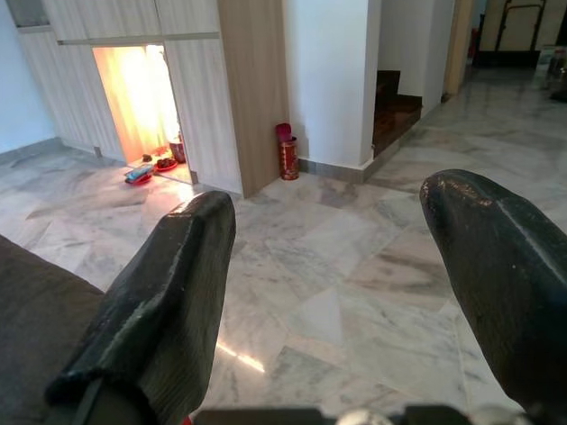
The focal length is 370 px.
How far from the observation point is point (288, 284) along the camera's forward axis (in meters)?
1.245

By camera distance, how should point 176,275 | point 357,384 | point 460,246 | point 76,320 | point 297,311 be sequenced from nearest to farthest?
point 176,275, point 460,246, point 76,320, point 357,384, point 297,311

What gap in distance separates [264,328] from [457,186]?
3.503 ft

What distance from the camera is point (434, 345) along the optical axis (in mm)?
1007

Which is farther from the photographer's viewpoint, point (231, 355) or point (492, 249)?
point (231, 355)

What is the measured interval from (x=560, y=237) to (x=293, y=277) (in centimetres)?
122.8

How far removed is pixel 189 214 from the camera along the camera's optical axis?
2.88 inches

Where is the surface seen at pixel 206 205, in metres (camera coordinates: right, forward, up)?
(-0.016, 0.076, 0.001)

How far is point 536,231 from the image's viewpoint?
0.065 metres

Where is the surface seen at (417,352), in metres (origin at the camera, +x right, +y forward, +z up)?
(0.373, 0.990, -0.389)

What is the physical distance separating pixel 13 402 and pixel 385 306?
981mm

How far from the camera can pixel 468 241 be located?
0.260ft

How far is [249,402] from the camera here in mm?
896

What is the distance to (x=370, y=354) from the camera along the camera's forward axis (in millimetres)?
992

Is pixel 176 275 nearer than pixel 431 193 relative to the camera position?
Yes

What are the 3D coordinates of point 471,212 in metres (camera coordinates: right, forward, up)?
(0.041, 0.077, 0.000)

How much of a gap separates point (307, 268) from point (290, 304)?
0.603 feet

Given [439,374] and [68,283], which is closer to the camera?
[68,283]

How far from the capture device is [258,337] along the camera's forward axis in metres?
1.060

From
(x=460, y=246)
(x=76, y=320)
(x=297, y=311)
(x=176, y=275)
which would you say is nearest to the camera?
(x=176, y=275)

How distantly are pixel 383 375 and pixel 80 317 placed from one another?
0.771 m

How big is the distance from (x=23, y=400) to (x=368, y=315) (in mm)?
917

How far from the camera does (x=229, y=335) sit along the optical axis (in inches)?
42.22
